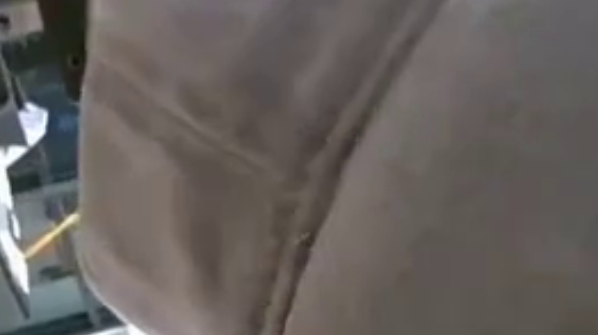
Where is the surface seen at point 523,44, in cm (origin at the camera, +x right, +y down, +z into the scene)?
(2.5, -1.3, 8.6)

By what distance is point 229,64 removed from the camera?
112mm

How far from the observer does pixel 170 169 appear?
0.12m

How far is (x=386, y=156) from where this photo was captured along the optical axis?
0.309 ft

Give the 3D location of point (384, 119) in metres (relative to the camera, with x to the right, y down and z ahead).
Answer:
(0.011, -0.006, 0.096)

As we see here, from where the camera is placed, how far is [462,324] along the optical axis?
3.09 inches

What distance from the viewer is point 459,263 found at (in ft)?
0.27

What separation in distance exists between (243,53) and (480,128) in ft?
0.13

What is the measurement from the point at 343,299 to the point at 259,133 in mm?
30

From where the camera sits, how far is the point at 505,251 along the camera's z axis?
0.08 m

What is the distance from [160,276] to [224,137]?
3.1cm

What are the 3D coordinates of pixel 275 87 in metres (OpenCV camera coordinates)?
(-0.004, -0.011, 0.108)

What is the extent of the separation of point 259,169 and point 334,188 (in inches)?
0.53

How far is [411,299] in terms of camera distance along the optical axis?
0.08 metres

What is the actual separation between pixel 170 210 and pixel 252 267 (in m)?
0.02

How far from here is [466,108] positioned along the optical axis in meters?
0.09

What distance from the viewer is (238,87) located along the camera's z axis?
4.35 inches
